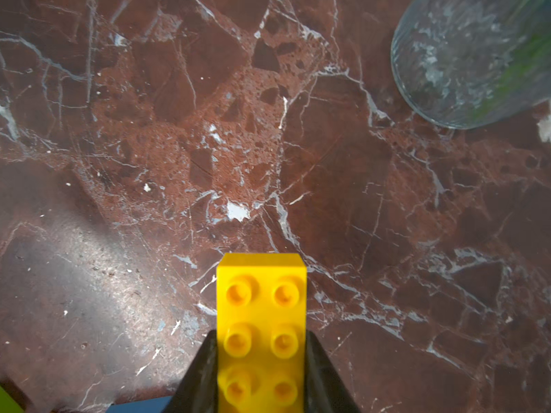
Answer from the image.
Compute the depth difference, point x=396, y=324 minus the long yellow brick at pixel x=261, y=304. Subtracting the depth of the long yellow brick at pixel x=261, y=304 from that of point x=396, y=324 gives 12.4 cm.
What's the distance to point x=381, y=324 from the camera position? The scene depth at point x=381, y=324 is 20.5 cm.
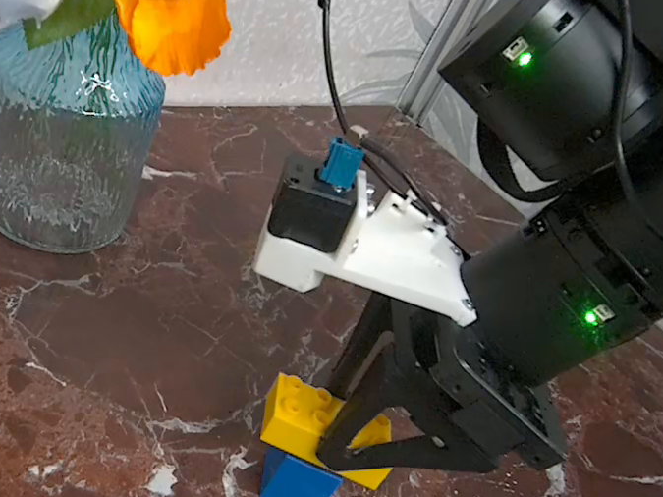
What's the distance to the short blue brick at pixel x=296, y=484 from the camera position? The scene depth at the short blue brick at pixel x=296, y=484 is 36.8 cm.
